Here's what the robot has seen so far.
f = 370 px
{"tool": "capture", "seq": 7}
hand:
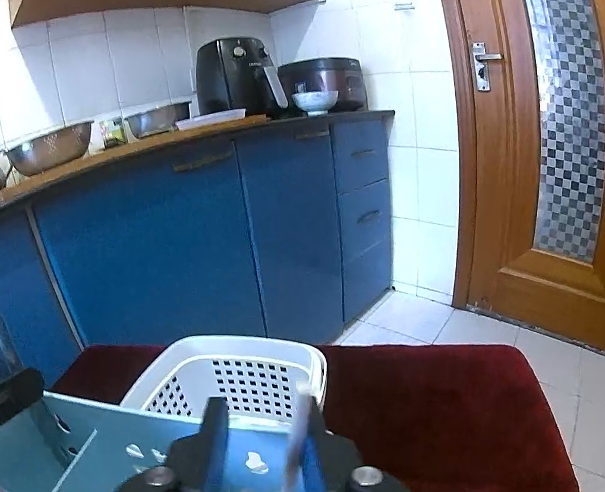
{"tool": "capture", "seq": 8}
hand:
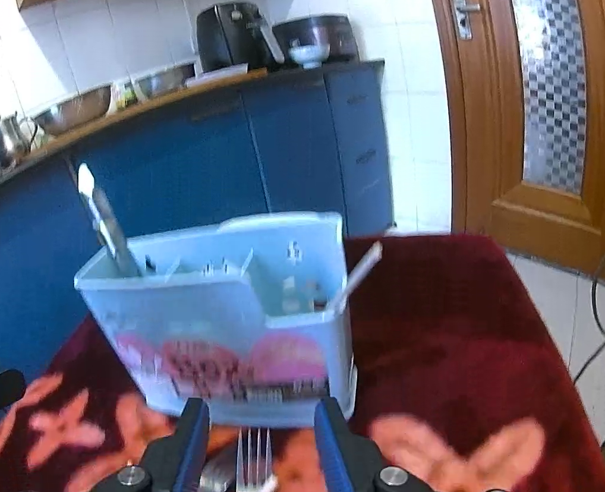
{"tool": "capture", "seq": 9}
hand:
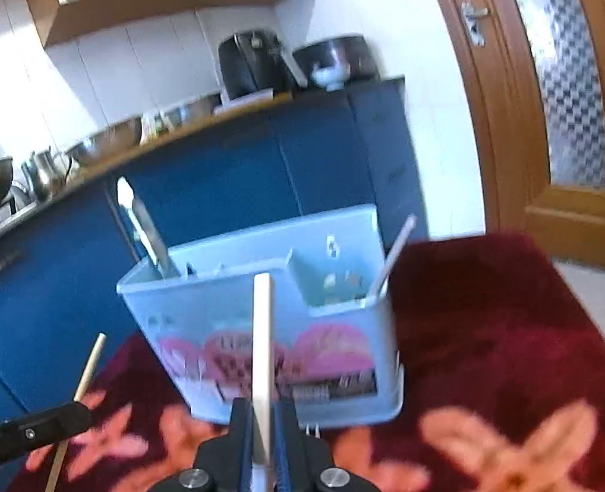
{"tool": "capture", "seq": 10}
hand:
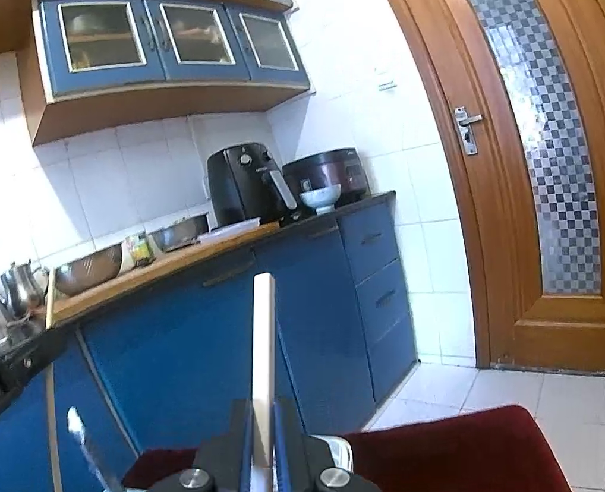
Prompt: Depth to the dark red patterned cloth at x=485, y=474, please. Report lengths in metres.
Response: 0.292 m

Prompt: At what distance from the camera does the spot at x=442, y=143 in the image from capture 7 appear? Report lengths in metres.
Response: 1.285 m

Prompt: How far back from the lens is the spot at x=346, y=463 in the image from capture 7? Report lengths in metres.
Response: 0.077 m

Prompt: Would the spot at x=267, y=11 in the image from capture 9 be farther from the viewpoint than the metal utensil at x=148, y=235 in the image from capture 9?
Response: yes

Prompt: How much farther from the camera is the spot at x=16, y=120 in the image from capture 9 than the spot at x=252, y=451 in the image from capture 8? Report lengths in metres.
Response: 0.618 m

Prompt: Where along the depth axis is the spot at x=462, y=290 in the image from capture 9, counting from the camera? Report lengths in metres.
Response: 0.369 m

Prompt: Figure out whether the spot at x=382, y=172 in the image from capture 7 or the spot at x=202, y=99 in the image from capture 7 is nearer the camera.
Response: the spot at x=202, y=99 in the image from capture 7

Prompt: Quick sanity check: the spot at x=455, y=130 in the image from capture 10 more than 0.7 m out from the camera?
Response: yes

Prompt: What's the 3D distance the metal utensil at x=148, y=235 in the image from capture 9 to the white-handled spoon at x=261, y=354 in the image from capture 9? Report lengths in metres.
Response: 0.208 m

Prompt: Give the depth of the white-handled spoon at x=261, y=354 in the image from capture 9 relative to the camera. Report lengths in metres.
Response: 0.123 m

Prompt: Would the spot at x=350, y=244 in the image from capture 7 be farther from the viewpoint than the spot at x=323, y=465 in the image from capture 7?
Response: yes

